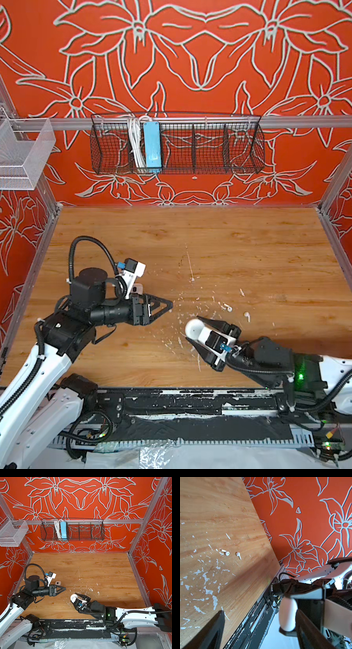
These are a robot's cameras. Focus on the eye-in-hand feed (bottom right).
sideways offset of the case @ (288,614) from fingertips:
4.5 cm right
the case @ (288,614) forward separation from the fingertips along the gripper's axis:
3.5 cm
